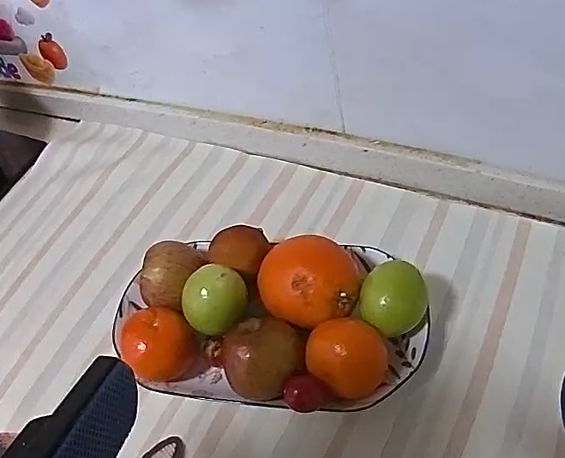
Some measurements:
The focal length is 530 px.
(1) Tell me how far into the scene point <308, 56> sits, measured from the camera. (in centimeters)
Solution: 49.6 centimetres
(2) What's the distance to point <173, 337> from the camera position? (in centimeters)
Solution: 41.5 centimetres
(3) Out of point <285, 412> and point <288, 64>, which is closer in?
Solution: point <285, 412>
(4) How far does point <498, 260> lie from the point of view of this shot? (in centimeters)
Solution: 46.8 centimetres
